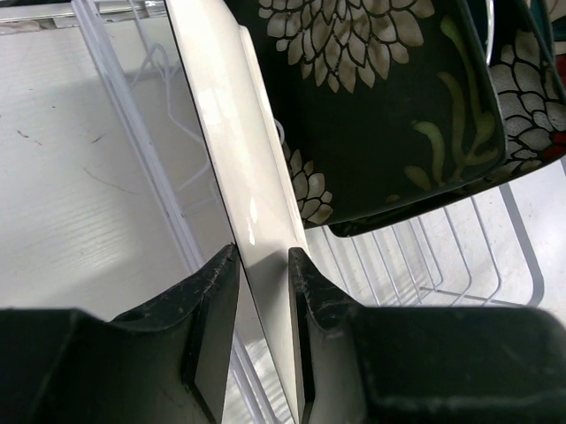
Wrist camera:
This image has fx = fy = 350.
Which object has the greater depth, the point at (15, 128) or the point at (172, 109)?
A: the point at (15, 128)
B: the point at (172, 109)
B
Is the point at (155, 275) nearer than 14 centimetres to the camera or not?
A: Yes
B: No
B
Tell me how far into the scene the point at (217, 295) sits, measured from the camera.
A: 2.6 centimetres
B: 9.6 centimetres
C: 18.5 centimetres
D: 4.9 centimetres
B
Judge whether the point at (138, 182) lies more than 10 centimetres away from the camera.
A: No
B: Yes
B
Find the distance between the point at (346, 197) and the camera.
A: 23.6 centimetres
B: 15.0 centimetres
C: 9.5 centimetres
A
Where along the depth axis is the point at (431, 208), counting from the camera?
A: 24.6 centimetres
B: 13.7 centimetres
A
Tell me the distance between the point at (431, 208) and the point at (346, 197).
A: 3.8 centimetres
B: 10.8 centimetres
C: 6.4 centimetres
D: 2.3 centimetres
C
